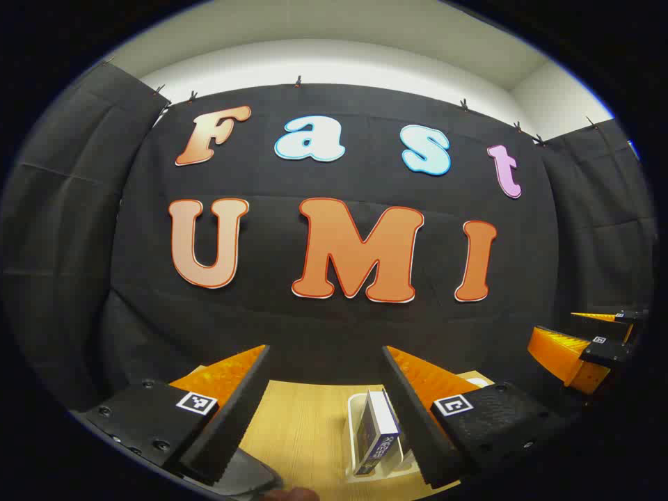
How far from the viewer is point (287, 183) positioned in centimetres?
56.1

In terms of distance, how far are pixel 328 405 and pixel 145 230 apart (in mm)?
838

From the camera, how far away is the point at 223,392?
7.0 cm

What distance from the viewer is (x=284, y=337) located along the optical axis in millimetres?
575

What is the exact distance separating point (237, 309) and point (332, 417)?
420mm

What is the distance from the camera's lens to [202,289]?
22.41 inches

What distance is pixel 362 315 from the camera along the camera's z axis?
573mm

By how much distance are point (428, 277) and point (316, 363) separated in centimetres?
42.4

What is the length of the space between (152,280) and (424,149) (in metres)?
1.00

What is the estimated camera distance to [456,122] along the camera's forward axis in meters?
0.57

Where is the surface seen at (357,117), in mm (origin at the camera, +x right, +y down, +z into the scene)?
(76, -462, 566)

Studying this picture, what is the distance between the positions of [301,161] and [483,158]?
0.60 m

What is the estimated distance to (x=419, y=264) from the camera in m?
0.56

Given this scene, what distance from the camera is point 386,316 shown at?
57.3 cm

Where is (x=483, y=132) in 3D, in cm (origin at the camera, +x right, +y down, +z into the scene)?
(55.1, -49.2, 56.6)

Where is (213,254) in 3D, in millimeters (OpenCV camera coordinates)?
(-336, 10, 561)

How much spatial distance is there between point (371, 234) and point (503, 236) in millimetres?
439

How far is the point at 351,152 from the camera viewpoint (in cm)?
56.4
